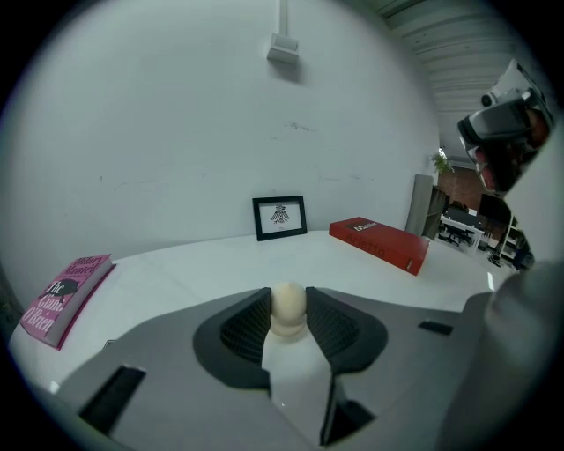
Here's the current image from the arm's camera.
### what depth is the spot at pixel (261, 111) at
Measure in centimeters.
28.5

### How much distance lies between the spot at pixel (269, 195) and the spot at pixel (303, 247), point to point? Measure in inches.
6.7

